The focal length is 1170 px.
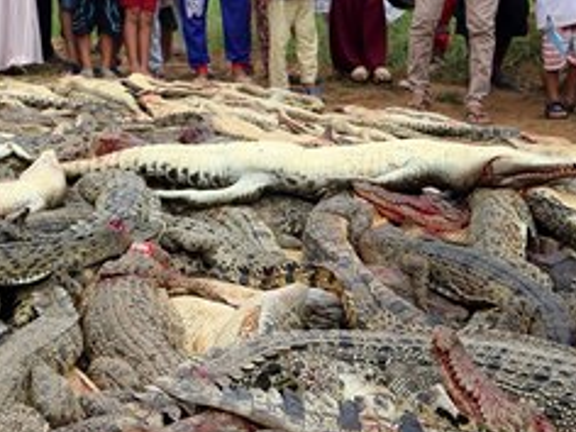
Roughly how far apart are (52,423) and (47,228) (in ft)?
4.63

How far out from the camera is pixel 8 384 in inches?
137

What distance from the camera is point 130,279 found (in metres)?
4.28

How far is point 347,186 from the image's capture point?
539 cm

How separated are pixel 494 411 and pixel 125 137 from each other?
345 cm

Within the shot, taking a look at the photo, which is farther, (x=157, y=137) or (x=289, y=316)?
(x=157, y=137)

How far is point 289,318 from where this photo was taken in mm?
4062

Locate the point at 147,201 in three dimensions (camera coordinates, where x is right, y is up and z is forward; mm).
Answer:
(-609, 63, 5082)

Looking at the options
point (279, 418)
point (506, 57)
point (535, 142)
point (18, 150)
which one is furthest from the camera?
point (506, 57)

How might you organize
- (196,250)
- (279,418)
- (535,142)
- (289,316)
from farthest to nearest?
(535,142)
(196,250)
(289,316)
(279,418)

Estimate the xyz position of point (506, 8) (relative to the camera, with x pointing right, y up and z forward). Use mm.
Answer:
(1833, 1767, 10318)

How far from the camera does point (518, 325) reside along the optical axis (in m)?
4.02

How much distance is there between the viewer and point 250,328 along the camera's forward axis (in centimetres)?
400

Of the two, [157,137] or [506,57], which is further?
[506,57]

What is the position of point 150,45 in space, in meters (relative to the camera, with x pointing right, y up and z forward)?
(-1.18, 1.47, 10.01)

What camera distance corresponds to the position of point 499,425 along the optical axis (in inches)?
119

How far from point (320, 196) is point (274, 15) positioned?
4319 millimetres

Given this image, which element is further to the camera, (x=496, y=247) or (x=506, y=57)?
(x=506, y=57)

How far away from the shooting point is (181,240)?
16.1ft

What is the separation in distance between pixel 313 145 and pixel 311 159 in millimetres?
536

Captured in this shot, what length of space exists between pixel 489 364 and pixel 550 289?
1.07m

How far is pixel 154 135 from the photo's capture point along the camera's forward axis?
642 cm

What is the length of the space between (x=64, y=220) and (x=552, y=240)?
80.2 inches
